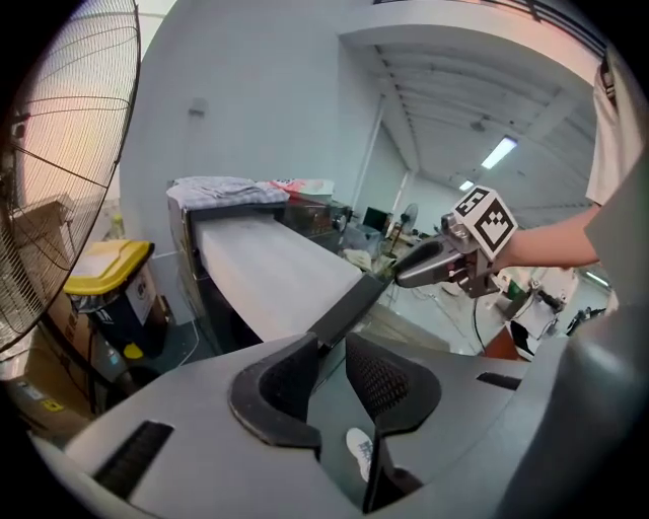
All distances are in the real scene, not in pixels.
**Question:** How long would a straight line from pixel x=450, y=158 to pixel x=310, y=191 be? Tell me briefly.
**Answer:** Going straight from pixel x=450, y=158 to pixel x=310, y=191 covers 4.32 m.

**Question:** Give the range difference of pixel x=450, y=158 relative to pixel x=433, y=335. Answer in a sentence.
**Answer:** From the camera, pixel x=450, y=158 is more distant than pixel x=433, y=335 by 1.10 m.

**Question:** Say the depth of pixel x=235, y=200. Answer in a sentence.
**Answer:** In this image, the depth of pixel x=235, y=200 is roughly 0.24 m.

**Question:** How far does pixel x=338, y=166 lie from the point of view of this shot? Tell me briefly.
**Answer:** The distance between the lens and pixel x=338, y=166 is 1.56 m.

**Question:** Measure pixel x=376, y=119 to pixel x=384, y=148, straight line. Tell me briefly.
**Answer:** The Euclidean distance from pixel x=376, y=119 to pixel x=384, y=148 measures 0.94 m.

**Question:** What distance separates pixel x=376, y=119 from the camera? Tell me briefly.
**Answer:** The range from the camera to pixel x=376, y=119 is 1.62 m.

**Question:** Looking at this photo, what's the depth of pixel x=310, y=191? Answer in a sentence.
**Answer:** From the viewpoint of this photo, pixel x=310, y=191 is 0.45 m away.

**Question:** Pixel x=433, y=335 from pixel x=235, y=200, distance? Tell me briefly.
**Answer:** distance from pixel x=433, y=335 to pixel x=235, y=200 is roughly 2.26 m

